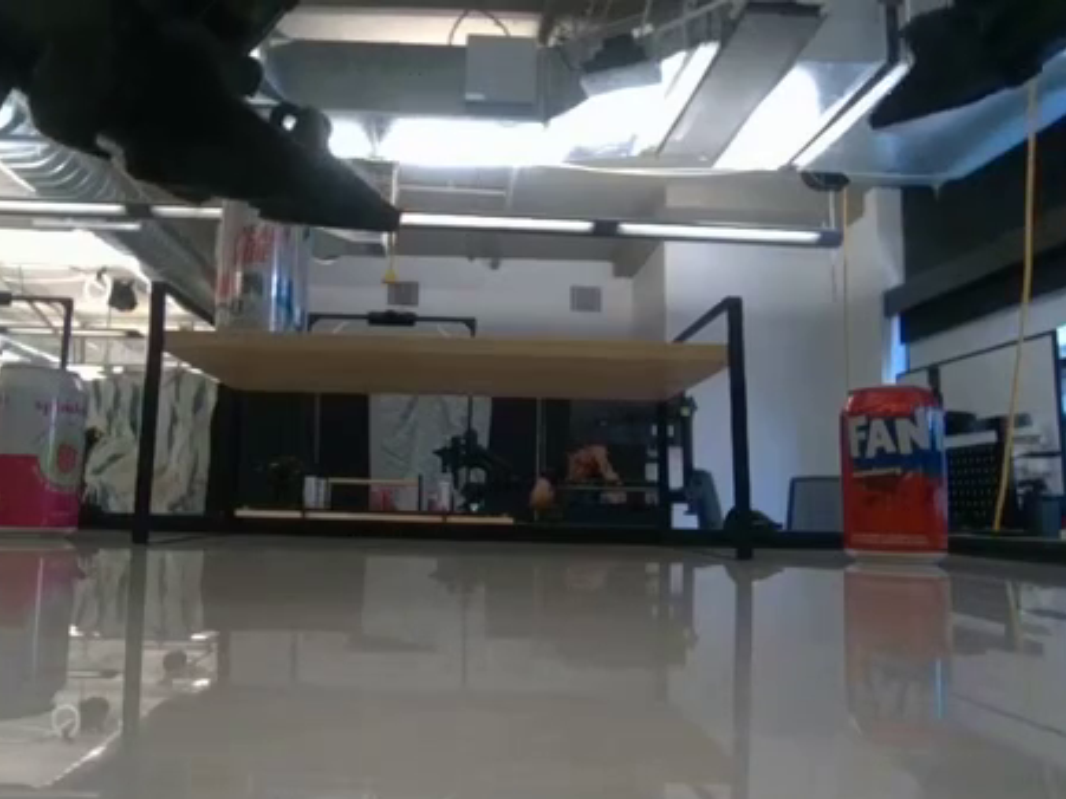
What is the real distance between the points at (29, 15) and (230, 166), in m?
0.13
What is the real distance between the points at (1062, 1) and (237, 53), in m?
0.45
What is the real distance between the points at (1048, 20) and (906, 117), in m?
0.09
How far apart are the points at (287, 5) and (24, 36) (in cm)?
11.4
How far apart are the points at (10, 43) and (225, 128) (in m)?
0.12
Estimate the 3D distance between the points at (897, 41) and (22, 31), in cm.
45.7
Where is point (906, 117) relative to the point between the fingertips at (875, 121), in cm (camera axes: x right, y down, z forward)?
0.6, 0.8, -2.8
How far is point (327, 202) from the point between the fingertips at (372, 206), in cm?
3.5
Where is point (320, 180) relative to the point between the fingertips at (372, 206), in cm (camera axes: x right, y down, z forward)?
-1.7, -0.1, -3.4
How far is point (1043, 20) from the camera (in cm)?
44.3
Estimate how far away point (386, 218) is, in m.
0.36
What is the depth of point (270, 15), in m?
0.35
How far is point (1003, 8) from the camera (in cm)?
45.2
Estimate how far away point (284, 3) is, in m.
0.35
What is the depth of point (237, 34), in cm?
34.9
